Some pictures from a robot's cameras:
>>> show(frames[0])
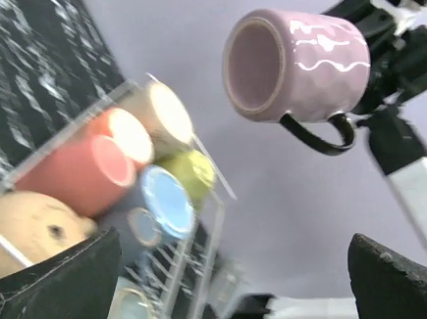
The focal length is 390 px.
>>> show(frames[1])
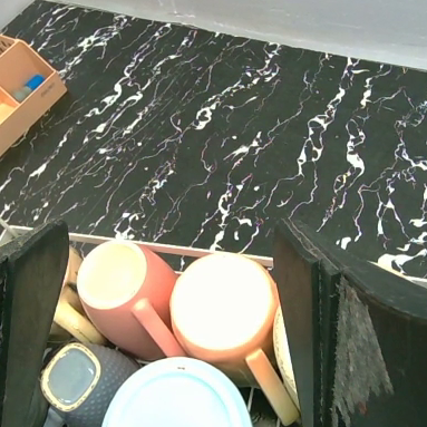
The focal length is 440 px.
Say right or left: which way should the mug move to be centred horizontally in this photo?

right

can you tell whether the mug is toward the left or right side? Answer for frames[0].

right

